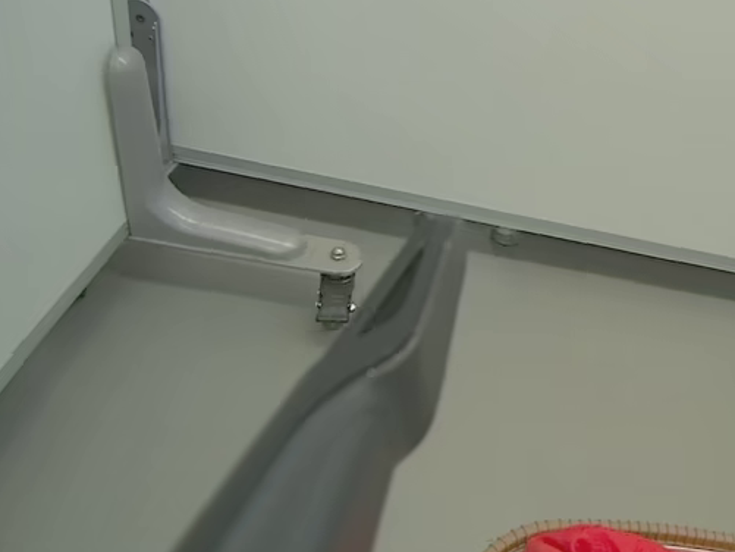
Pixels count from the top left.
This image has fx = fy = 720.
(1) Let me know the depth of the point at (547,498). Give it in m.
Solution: ~0.627 meters
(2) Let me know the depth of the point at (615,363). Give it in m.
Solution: ~0.739 meters
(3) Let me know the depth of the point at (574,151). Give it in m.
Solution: ~0.720 meters
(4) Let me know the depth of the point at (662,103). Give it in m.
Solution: ~0.659 meters
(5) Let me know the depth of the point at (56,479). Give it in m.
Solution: ~0.647 meters
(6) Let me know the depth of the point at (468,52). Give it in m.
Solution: ~0.678 meters
